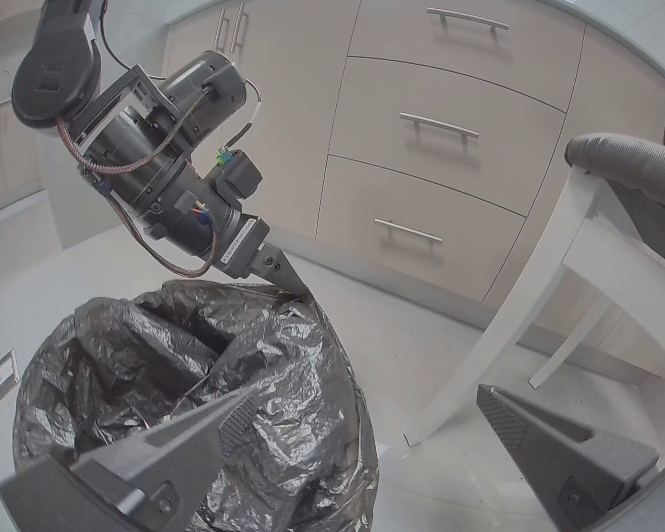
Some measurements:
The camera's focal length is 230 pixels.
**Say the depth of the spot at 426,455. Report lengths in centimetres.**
28.8 cm

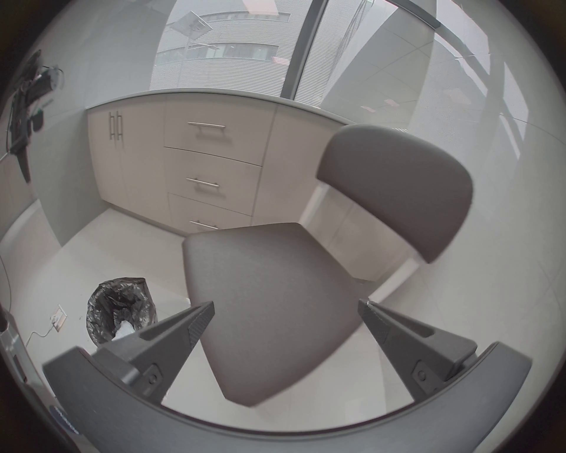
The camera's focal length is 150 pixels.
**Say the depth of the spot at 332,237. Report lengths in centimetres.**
67.1 cm

